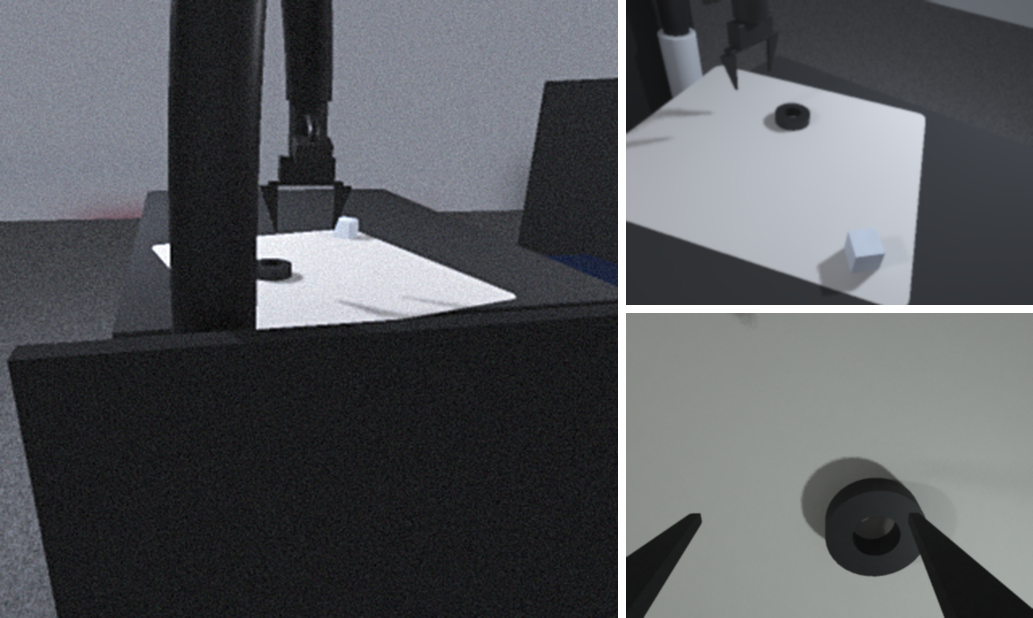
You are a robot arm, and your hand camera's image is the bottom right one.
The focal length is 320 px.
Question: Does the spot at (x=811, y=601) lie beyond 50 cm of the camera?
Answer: No

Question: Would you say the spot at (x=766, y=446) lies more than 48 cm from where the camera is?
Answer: No

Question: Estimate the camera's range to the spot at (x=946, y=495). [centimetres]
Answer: That's 22.0 cm.

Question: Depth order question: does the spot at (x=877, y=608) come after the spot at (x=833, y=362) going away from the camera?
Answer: Yes

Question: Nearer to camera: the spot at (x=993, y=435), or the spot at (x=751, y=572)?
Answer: The spot at (x=993, y=435) sits closer.

